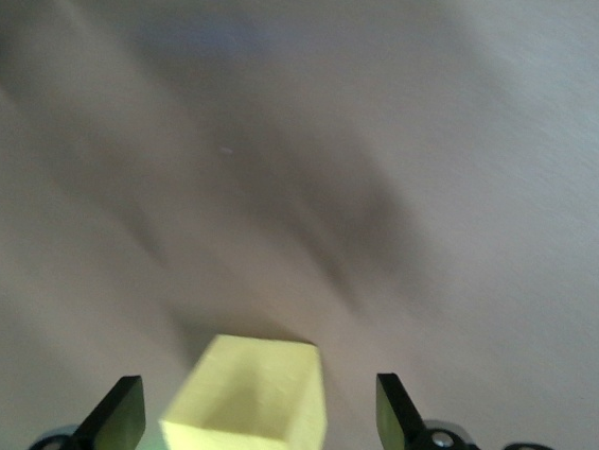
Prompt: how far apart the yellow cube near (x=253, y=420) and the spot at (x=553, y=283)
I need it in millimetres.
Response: 134 millimeters

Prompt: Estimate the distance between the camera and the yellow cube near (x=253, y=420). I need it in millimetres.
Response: 168 millimeters

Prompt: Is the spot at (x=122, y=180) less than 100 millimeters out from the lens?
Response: No

